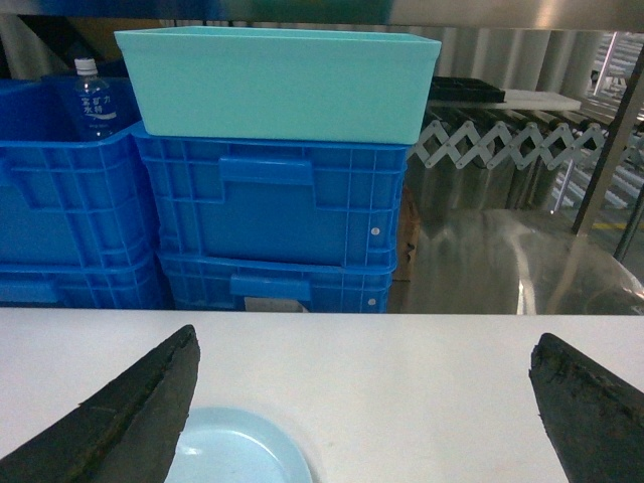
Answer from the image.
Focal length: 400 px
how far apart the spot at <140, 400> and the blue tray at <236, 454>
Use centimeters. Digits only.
31.0
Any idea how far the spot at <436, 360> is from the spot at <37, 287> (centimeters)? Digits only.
48.5
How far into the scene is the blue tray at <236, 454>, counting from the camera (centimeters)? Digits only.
34.3
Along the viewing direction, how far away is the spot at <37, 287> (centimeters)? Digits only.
49.0
